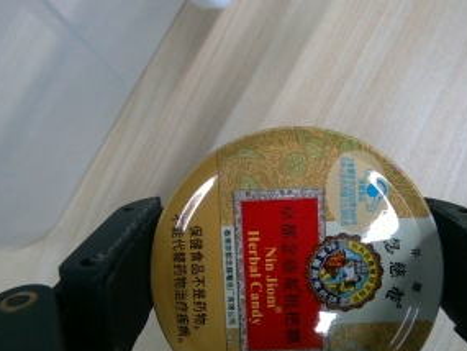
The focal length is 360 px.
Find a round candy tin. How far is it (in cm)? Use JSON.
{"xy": [299, 256], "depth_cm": 7.8}
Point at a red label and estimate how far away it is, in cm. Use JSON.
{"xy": [279, 220], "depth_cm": 7.8}
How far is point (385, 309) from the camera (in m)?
0.077
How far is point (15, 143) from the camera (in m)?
0.163
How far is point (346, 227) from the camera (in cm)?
7.8
